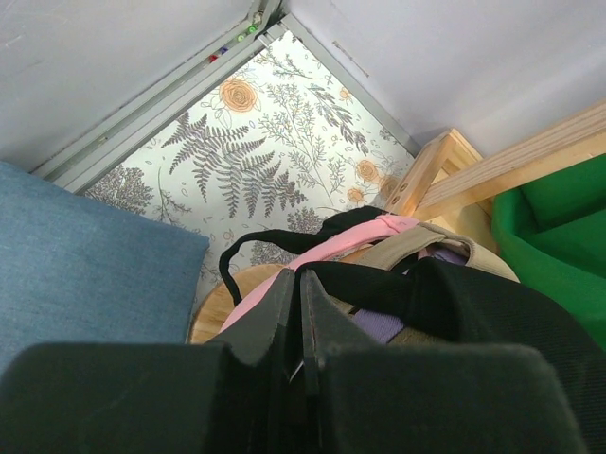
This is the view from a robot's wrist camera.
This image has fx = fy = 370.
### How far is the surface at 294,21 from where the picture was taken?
Around 18.6 in.

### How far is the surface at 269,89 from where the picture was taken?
Around 16.5 in.

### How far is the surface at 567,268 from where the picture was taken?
Around 13.4 in.

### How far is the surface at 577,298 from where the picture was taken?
Around 13.7 in.

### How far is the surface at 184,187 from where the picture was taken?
Around 14.0 in.

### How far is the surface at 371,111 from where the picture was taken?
Around 18.8 in.

